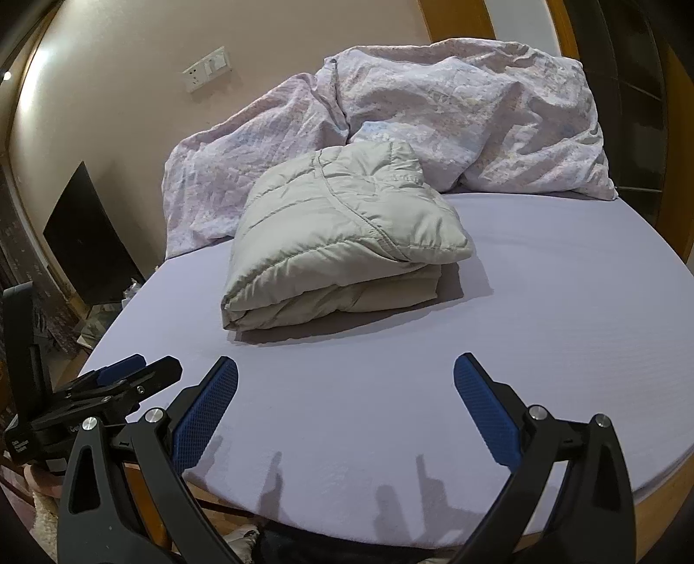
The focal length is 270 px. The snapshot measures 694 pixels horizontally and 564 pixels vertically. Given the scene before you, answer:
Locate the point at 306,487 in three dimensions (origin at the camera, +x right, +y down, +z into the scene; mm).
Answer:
(-32, 161, 163)

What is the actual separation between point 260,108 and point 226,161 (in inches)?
5.95

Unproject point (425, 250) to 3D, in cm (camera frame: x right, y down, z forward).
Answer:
(7.5, -3.0, 24.6)

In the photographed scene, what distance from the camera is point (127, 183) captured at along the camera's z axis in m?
0.789

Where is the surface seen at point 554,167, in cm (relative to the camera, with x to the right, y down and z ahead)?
(40.4, -22.3, 36.7)

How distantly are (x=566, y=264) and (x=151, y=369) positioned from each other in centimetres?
44.2

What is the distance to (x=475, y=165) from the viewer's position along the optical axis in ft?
1.422

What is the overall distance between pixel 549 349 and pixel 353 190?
27.8cm

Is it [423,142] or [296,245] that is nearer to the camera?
[296,245]

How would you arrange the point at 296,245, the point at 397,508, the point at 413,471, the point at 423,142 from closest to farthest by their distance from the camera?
1. the point at 397,508
2. the point at 413,471
3. the point at 296,245
4. the point at 423,142

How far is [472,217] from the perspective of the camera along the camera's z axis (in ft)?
1.308

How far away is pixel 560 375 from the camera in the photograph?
168 mm

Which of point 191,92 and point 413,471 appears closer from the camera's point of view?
point 413,471

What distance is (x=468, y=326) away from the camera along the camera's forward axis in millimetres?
246

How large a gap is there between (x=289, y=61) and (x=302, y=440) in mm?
758

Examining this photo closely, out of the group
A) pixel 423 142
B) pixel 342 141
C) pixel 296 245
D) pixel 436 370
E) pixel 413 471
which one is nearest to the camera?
pixel 413 471

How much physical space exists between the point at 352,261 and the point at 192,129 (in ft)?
2.561

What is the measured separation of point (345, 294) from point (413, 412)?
0.457ft

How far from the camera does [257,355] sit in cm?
28.8

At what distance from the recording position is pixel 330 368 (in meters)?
0.253

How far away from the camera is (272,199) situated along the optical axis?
1.141ft

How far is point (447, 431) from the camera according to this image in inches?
6.82

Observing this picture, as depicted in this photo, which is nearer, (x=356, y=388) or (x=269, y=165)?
(x=356, y=388)
